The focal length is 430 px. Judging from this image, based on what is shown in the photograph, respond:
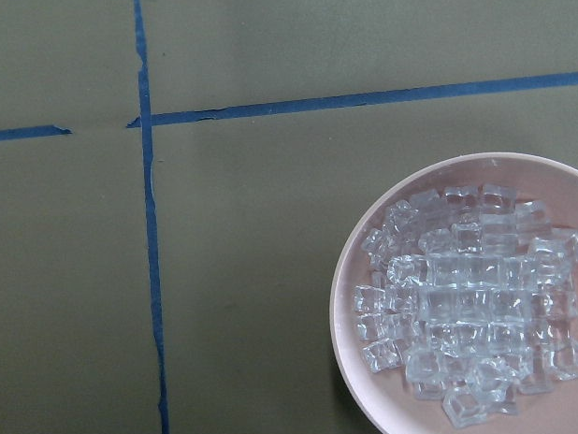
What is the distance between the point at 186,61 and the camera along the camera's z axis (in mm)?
389

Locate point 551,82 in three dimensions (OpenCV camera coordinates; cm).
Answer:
(21.4, -10.9, 34.9)

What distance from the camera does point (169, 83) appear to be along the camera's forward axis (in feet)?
1.285

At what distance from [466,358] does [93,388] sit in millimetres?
330

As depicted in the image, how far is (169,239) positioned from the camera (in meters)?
0.395

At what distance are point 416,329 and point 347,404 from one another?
10.6 centimetres

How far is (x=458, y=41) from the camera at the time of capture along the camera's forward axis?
35.8 centimetres

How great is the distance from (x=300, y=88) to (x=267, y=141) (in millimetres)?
54

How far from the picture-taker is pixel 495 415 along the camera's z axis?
0.314 meters

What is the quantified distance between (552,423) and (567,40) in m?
0.293

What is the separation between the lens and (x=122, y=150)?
0.399 metres

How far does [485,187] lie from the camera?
0.313 meters

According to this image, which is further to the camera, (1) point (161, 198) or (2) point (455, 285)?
(1) point (161, 198)

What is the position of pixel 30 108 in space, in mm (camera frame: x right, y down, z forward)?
(-245, -103, 411)

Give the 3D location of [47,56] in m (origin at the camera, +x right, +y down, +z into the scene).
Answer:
(-0.228, -0.151, 0.408)

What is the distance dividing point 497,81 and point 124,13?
1.094ft

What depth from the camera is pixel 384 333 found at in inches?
12.75

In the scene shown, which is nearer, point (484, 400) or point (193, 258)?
point (484, 400)

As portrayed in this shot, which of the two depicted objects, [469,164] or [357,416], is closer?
[469,164]

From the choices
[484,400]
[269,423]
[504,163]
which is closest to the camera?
[504,163]

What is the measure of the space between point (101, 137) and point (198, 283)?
0.163m

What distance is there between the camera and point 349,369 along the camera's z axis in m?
0.283

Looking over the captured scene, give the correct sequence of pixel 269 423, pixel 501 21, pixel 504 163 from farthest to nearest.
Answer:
pixel 269 423 > pixel 501 21 > pixel 504 163
